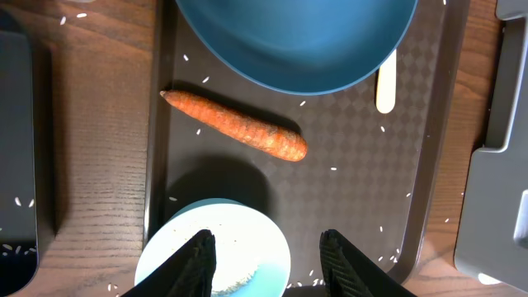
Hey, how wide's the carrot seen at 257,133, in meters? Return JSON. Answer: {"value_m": 0.021}
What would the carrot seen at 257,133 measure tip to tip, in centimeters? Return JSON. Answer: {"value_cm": 12.5}
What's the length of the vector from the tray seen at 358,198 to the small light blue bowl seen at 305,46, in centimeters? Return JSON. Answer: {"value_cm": 16.7}
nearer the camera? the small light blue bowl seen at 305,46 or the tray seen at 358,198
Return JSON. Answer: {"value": "small light blue bowl"}
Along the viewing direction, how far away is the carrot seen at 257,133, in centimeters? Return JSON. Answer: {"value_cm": 22.2}
